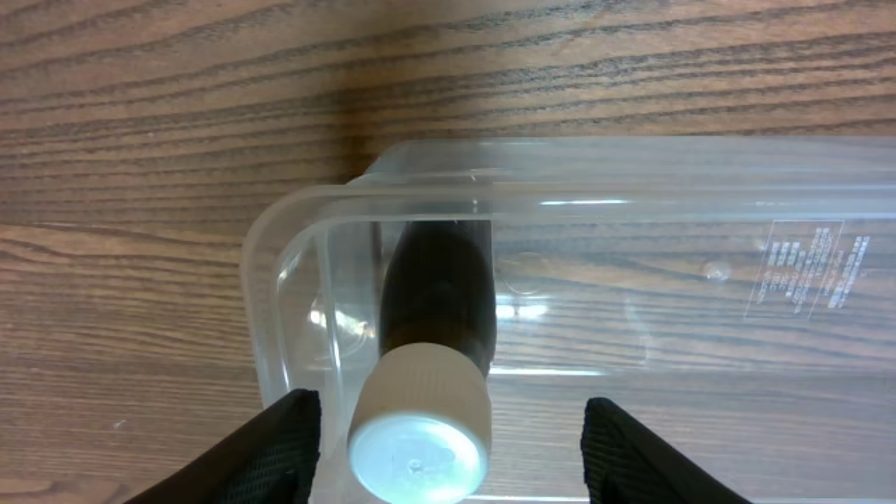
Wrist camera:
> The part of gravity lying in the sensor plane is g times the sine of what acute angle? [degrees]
24
